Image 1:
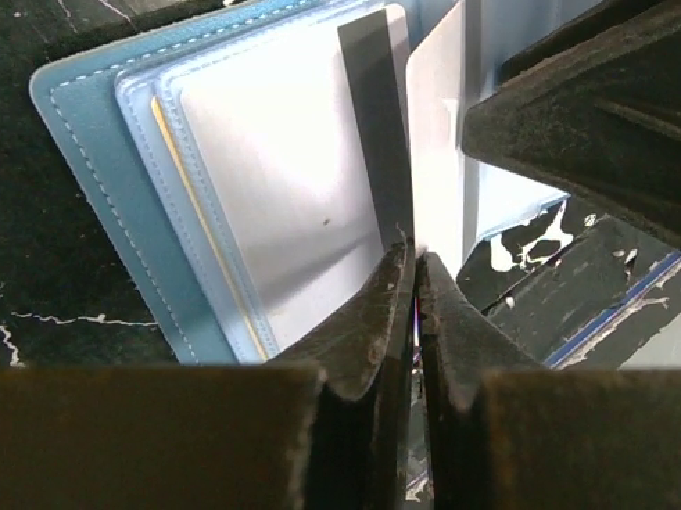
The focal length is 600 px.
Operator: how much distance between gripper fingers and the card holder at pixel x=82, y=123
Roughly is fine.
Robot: Roughly 8 centimeters.
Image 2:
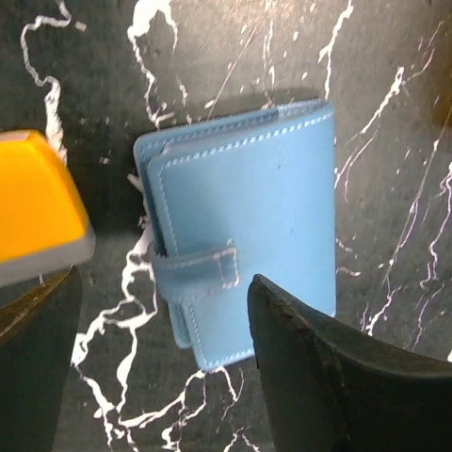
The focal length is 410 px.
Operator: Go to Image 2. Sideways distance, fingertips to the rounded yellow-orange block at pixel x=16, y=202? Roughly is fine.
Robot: 5 centimeters to the left.
